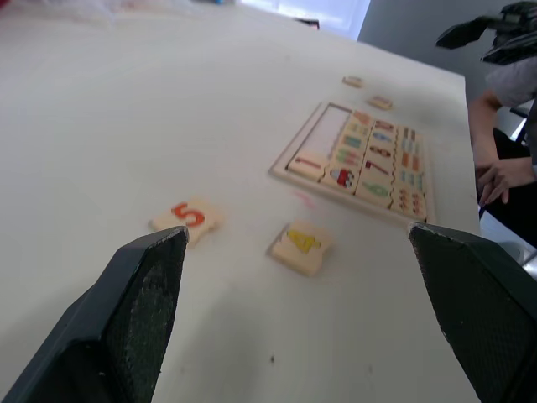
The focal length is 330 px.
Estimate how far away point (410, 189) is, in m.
0.276
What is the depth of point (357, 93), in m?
0.460
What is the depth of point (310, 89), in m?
0.427
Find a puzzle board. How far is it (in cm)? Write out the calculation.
Location: (364, 161)
Opposite edges: (296, 137), (431, 185)
Size in pixels = √((431 - 296)² + (185 - 137)²) = 143 px
Actual size ≈ 12.9 cm
Depth = focal length · actual size / size in pixels = 330 · 12.9 / 143 = 29.8 cm
